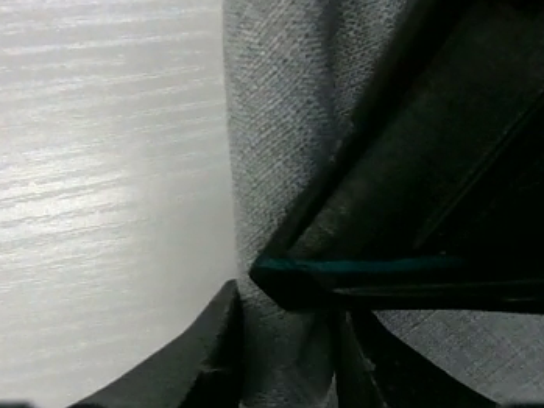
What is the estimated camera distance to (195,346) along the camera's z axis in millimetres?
103

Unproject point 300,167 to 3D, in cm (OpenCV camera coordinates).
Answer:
(0.6, -0.8, 12.8)

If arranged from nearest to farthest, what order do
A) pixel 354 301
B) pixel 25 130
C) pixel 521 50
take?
pixel 521 50, pixel 354 301, pixel 25 130

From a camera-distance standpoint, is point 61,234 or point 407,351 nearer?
point 407,351

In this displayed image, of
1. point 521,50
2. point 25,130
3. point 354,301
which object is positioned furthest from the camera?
point 25,130

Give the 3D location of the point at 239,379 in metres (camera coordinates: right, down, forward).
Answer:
(-0.007, 0.037, 0.128)

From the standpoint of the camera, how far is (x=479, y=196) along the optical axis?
0.324ft

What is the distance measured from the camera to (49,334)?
150 mm

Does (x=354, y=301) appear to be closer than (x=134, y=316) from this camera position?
Yes

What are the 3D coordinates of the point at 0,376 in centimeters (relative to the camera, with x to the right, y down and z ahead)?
(-6.7, 4.3, 15.2)

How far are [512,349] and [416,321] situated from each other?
28 mm

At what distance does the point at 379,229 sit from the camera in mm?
112

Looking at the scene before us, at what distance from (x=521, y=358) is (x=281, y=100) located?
0.304 ft

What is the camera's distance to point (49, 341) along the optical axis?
15.1cm

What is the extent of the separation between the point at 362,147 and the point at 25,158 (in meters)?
0.078

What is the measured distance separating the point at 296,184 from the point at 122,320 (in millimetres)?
58

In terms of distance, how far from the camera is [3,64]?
135 mm

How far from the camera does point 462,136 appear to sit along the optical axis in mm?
97

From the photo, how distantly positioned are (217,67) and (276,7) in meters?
0.021

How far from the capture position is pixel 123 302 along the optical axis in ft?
0.493

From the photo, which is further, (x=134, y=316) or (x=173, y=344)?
(x=134, y=316)

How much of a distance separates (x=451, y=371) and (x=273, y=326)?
5.1 cm

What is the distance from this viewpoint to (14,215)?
14.3 cm
